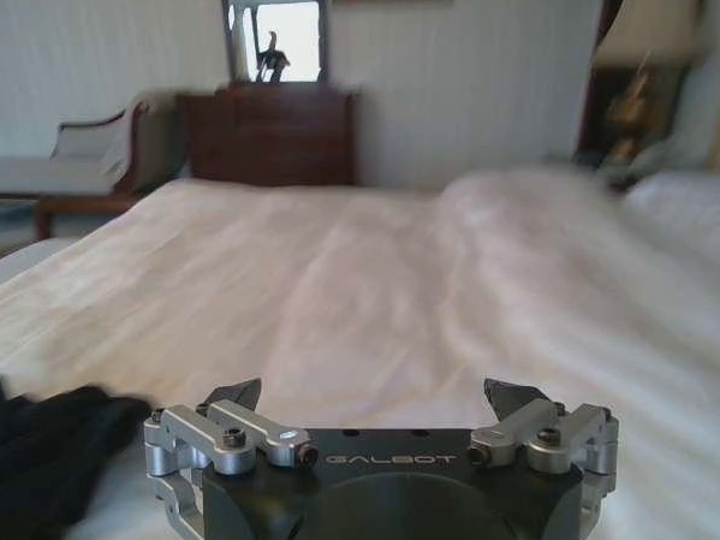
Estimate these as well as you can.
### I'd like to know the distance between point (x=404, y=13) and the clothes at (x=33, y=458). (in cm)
About 334.6 centimetres

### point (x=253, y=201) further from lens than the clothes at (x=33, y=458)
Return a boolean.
True

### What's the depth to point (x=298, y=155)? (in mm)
About 3099 millimetres

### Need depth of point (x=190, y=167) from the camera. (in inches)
About 125.3 inches

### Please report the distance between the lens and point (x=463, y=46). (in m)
About 3.199 metres

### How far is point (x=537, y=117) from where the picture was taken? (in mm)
About 3334 millimetres

